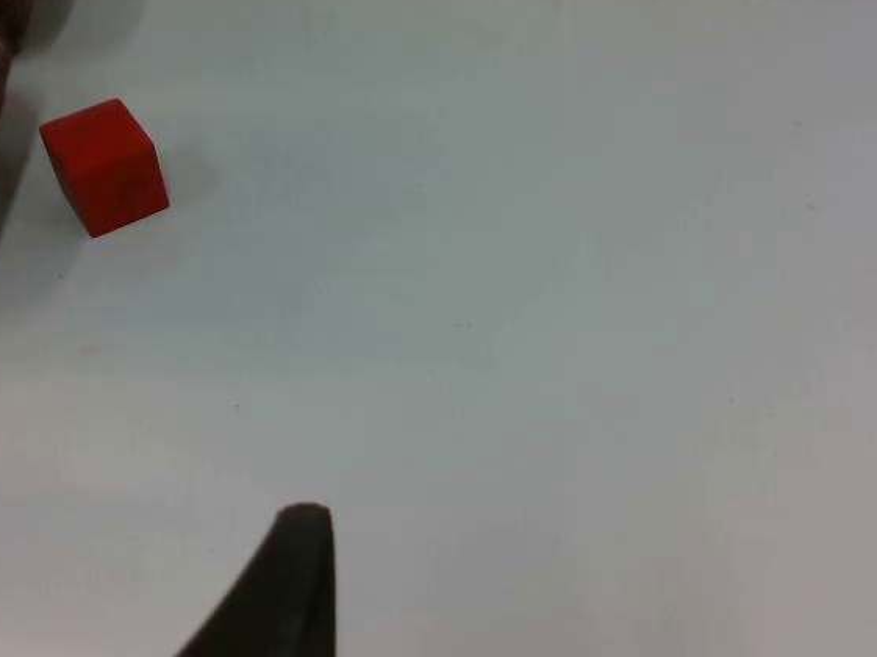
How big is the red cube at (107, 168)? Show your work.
True size ≈ 6.7 cm
Edges: (85, 109), (129, 223)
Apparent size = √((129 - 85)² + (223 - 109)²) = 122 px
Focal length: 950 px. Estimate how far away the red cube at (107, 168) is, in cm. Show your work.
Depth = focal length × true size / apparent size = 950 × 6.7 / 122 = 52.2 cm
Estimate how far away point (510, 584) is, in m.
0.41
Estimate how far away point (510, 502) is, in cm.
43.3
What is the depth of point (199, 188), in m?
0.57
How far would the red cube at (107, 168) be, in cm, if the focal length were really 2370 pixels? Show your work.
Depth = focal length × true size / apparent size = 2370 × 6.7 / 122 = 130.2 cm
